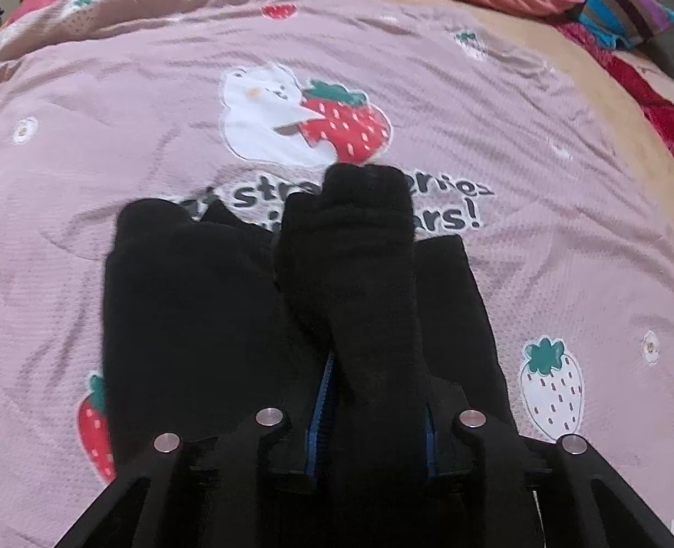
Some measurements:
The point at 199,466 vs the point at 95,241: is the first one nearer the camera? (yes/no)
Yes.
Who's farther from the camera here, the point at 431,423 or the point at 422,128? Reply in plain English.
The point at 422,128 is deeper.
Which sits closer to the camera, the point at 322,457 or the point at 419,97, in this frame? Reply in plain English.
Going with the point at 322,457.
